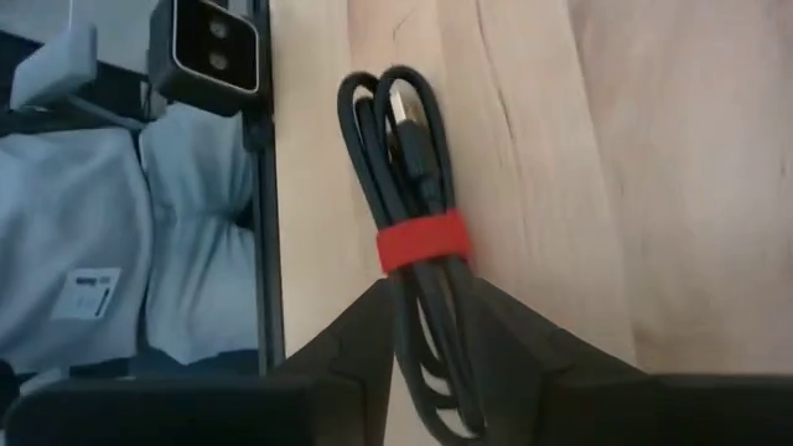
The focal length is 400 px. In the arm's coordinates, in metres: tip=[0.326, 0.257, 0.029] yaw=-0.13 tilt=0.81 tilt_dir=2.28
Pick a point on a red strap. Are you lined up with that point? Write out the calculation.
Red strap: pixel (419, 239)
Where the gripper would land if lowered vertically: (457, 292)
Error right in the image ≈ -0.010 m
Error up in the image ≈ 0.017 m
Image right, in the arm's axes = (cos(yaw), sin(yaw)) = (cos(-0.13), sin(-0.13)) = (0.992, -0.130)
Image up, in the arm's axes = (-sin(yaw), cos(yaw)) = (0.130, 0.992)
Move = error right * image right + error up * image up = -0.010 * (0.992, -0.130) + 0.017 * (0.130, 0.992) = (-0.008, 0.018) m
New position = tip + move = (0.326, 0.257) + (-0.008, 0.018) = (0.318, 0.275) m
Distance to move = sqrt((-0.008)^2 + 0.018^2) = 0.01970 m
Lined up (within 0.02 m)? 0.01970 < 0.02, so yes
